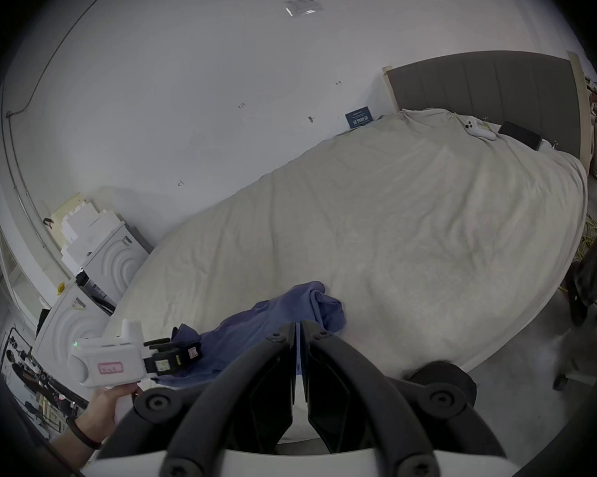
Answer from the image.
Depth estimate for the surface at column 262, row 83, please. 92.6 cm.
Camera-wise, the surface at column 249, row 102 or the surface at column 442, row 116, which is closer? The surface at column 442, row 116.
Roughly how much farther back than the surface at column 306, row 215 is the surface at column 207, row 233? 27.6 cm.
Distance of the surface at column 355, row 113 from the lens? 108.0 cm.
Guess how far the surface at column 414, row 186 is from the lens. 39.9 cm.
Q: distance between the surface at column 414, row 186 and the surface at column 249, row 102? 108.0 cm.
